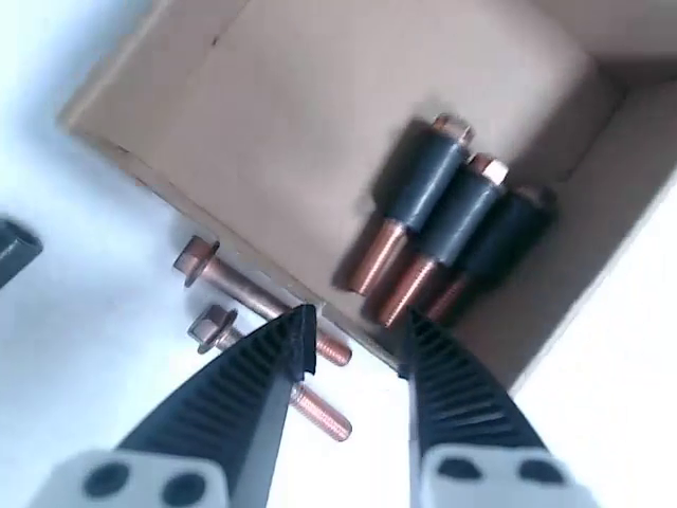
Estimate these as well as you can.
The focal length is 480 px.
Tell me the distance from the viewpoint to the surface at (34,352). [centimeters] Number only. 17.7
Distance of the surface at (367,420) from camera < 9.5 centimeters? no
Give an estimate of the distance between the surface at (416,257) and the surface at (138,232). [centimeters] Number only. 10.6
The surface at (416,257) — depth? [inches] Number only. 7.5
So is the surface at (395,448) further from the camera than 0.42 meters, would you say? no
